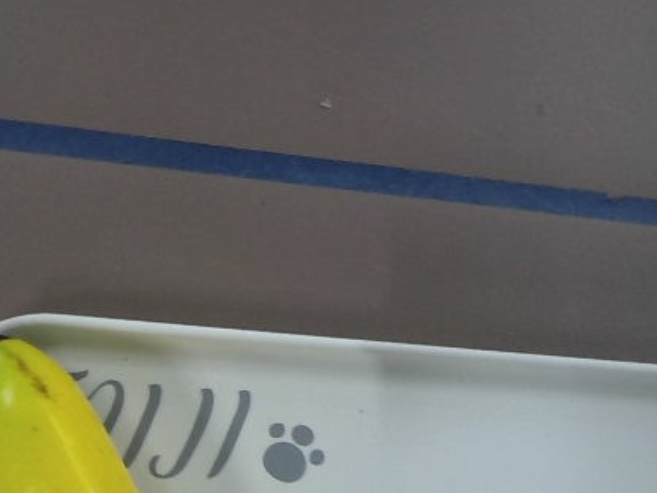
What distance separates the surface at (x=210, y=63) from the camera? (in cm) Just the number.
24.9

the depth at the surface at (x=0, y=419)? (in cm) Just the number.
19.2

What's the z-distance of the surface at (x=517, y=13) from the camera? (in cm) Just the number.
26.9

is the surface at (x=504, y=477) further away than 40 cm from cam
no

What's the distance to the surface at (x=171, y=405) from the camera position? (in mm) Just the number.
233

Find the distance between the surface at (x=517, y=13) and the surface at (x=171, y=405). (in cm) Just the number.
18.3

